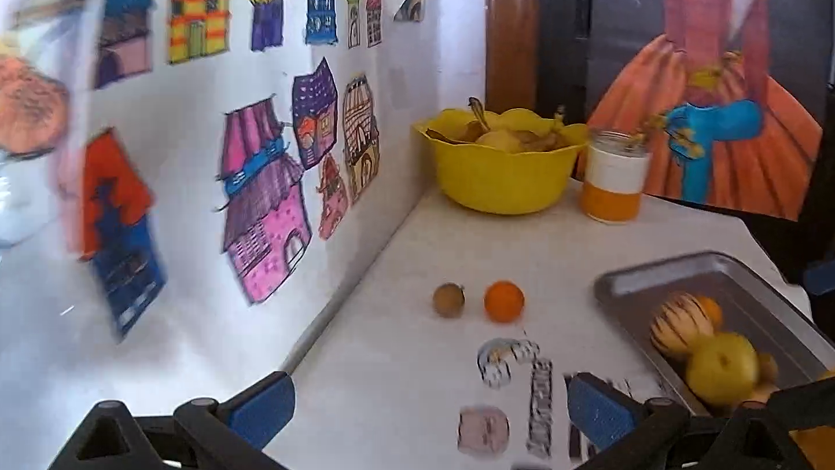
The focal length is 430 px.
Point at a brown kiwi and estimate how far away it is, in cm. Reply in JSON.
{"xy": [448, 299], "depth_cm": 34.5}
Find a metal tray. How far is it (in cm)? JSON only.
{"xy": [775, 299], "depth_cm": 33.0}
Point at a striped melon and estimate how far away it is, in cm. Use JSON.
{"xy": [683, 326], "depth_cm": 27.6}
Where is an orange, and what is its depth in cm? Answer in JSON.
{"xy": [712, 307], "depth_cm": 30.6}
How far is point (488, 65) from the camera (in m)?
0.57
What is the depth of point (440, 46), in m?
0.57
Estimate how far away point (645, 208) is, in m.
0.55
